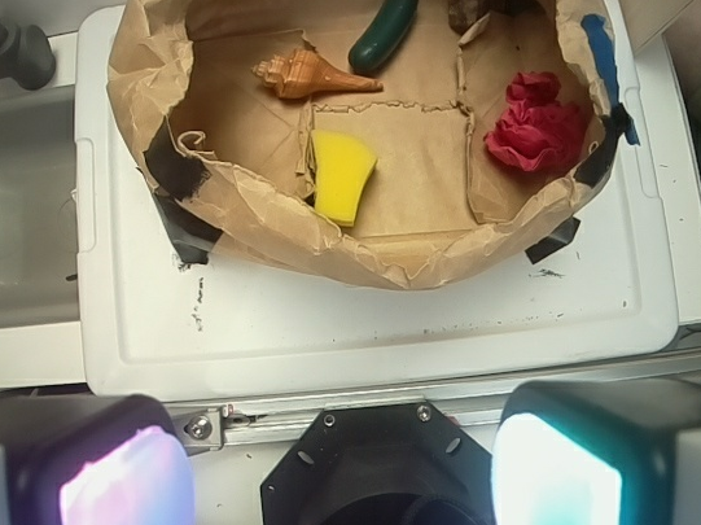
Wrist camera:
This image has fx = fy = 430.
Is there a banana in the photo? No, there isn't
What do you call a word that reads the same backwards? A word that reads the same backwards is called a palindrome.
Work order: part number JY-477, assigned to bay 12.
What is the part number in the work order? The part number is JY-477.
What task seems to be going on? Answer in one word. Picking
Is the point at (42,161) further away from the camera than the point at (285,65)? Yes or no? Yes.
Is the point at (248,104) nearer the camera than the red paper @ (537,131), or is it the reverse? The red paper @ (537,131).
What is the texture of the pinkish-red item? Crumpled and wrinkled
How far off is the red paper @ (537,131) from the point at (42,161)? Roughly 40.1 cm.
What depth would a depth sensor at the camera report for the point at (670,284)? Roughly 28.6 cm.
